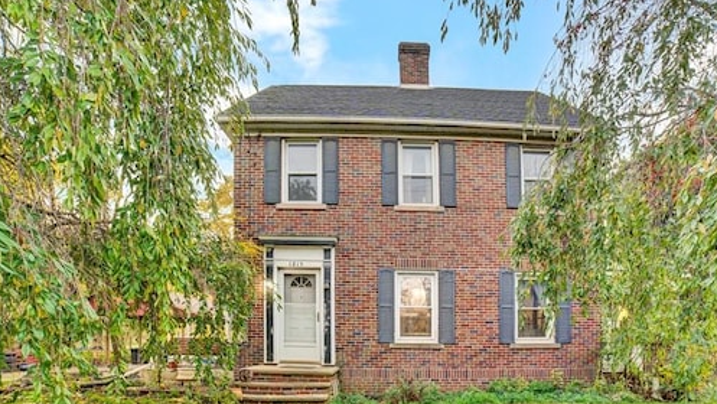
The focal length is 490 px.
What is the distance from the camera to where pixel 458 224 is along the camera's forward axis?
10348mm

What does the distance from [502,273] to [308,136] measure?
5.09 metres

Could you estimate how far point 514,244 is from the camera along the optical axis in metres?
5.03

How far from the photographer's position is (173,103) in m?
3.63

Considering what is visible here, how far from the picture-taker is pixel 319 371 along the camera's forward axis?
9.32 m

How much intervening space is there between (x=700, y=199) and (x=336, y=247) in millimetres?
8162

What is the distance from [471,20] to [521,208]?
6.46 feet

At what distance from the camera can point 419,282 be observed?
10352 mm

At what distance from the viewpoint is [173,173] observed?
342cm

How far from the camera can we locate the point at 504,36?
14.6 ft

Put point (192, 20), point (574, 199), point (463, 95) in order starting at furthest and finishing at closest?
point (463, 95), point (574, 199), point (192, 20)

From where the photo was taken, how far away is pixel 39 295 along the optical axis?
2345mm

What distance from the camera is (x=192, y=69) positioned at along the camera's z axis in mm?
3874

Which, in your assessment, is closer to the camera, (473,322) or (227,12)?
(227,12)

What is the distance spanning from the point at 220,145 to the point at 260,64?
2.91ft

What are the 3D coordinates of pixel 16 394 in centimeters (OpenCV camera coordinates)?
(-323, 183, 481)

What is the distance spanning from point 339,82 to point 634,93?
9.74 m

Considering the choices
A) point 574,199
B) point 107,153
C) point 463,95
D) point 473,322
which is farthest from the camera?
point 463,95

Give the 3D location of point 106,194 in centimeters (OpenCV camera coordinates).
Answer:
(-135, -4, 271)

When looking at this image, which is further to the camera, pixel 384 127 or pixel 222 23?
pixel 384 127

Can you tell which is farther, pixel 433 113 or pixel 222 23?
pixel 433 113

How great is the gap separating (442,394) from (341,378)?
206cm

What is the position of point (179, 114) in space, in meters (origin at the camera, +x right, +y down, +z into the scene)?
(-1.31, -0.64, 3.69)
